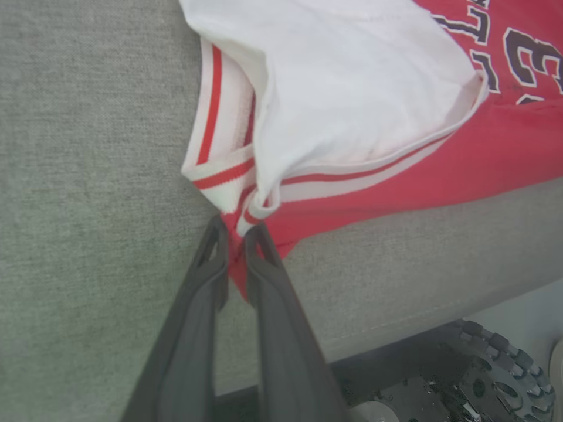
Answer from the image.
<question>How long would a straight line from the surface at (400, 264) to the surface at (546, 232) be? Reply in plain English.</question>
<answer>The actual distance between the surface at (400, 264) and the surface at (546, 232) is close to 12.9 cm.</answer>
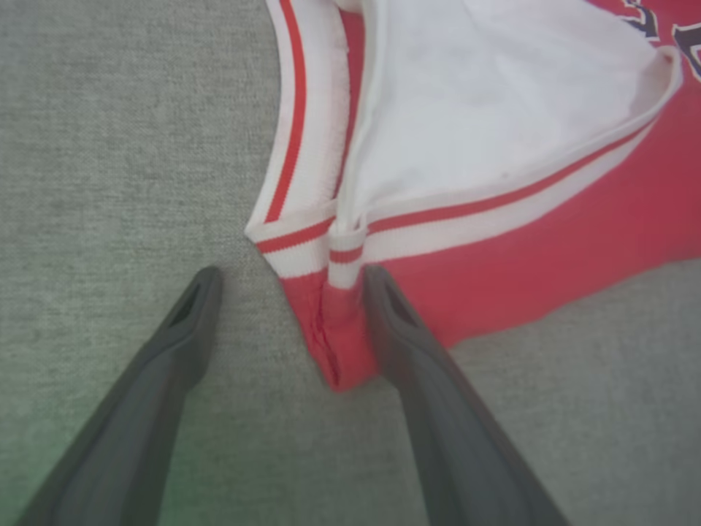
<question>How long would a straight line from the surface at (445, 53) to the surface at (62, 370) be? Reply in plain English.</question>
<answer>The actual distance between the surface at (445, 53) and the surface at (62, 370) is close to 15.6 cm.</answer>
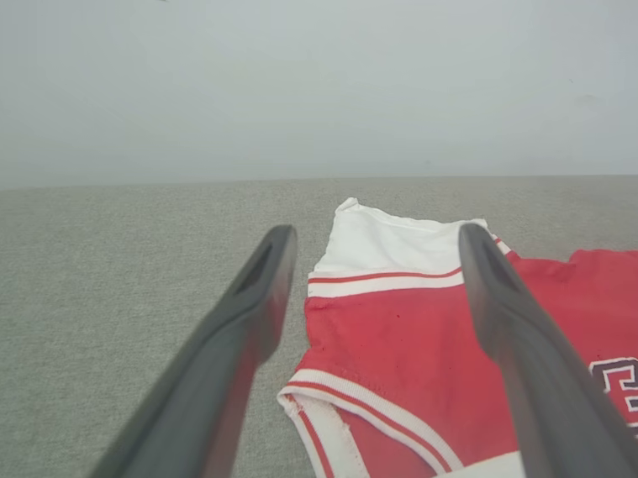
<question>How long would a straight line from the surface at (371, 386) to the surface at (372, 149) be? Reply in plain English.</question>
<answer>The actual distance between the surface at (371, 386) and the surface at (372, 149) is close to 45.3 cm.</answer>
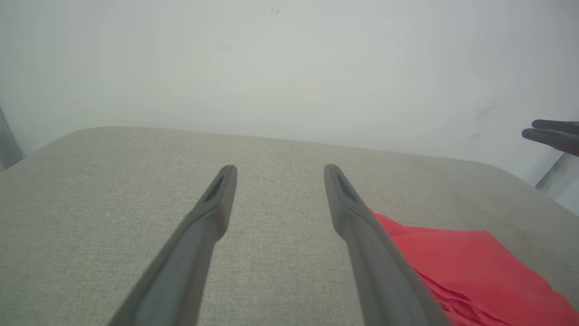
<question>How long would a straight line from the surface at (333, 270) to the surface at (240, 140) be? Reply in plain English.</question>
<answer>The actual distance between the surface at (333, 270) and the surface at (240, 140) is close to 31.6 cm.</answer>
